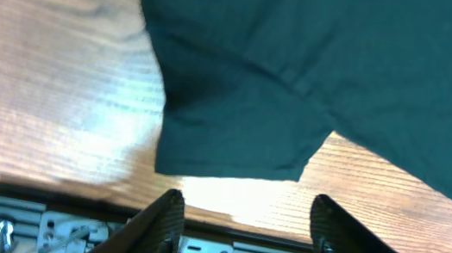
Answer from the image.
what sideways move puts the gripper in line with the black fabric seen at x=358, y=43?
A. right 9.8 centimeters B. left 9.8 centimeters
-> A
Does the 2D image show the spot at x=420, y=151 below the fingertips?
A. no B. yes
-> A
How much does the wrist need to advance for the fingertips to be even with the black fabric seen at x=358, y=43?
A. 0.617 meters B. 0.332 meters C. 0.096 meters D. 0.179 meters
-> D
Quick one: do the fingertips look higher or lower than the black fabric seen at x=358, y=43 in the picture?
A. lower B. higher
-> A
